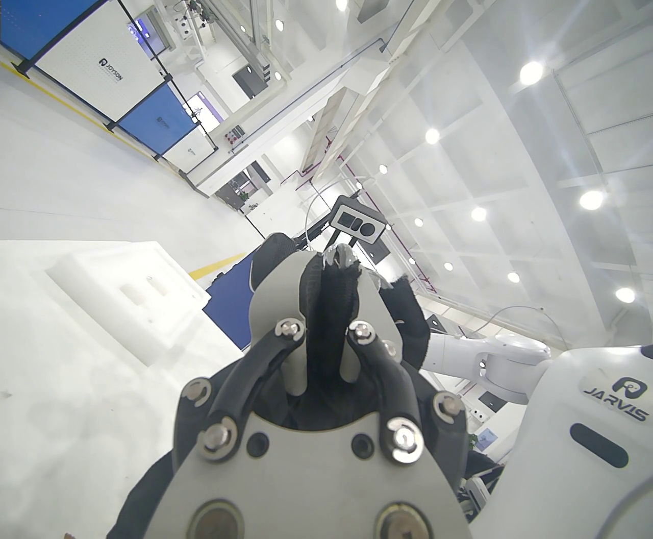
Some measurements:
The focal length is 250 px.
Tell me if the surface at (530, 203) is nearer to the camera than 1.5 meters.

No.

Which is closer to the camera if you compare the surface at (527, 82) and the surface at (490, 93)?

The surface at (527, 82).

Give the 3D distance separating the surface at (528, 130) and the surface at (530, 203). Roughly is fine.

1.0 meters.

Does the surface at (486, 193) or the surface at (528, 130) sit farther from the camera?

The surface at (486, 193).

Distance from camera: which is greater, the surface at (473, 95) or the surface at (184, 198)?

The surface at (184, 198).

Give me the direct distance from the surface at (473, 95) to the surface at (486, 193). Roughly is fine.

1.4 meters.

